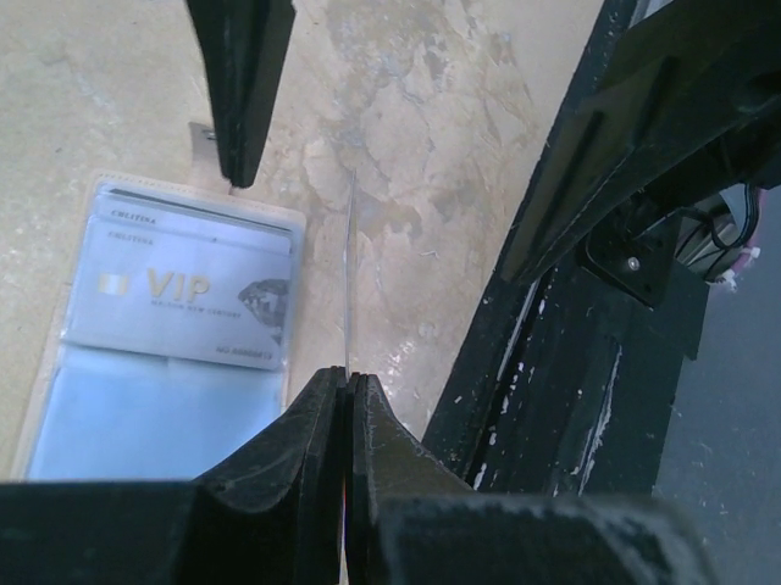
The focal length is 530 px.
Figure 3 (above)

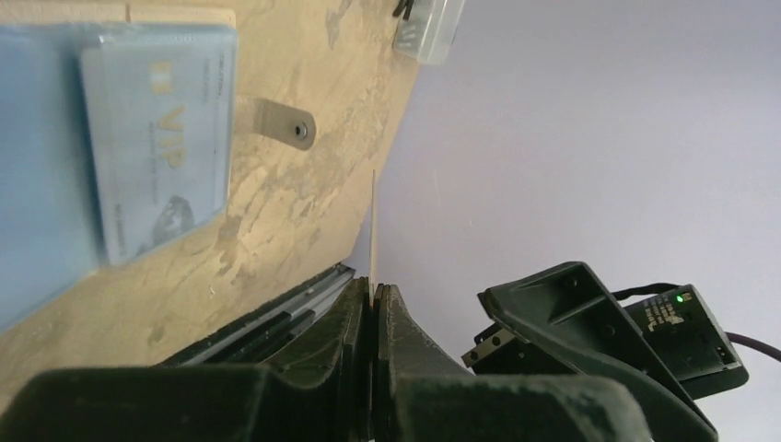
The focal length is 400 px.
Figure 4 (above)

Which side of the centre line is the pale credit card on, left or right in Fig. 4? left
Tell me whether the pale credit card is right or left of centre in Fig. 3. left
